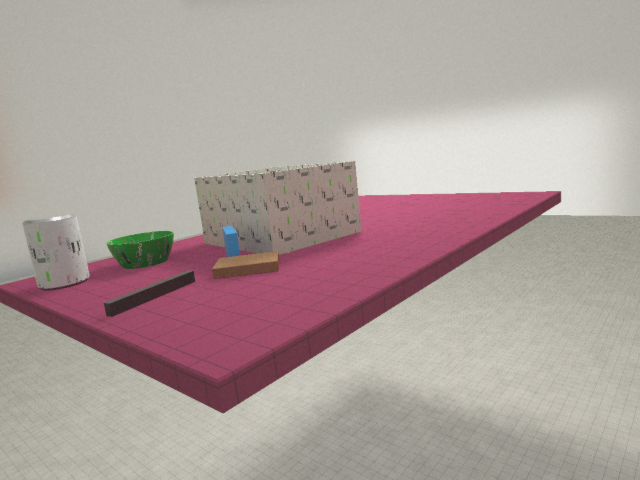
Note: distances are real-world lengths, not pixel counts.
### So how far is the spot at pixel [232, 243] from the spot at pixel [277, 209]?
0.095m

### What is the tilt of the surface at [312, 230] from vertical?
0 degrees

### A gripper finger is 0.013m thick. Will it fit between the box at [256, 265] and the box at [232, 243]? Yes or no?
no

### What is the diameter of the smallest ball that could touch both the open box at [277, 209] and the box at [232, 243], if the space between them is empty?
0.021m

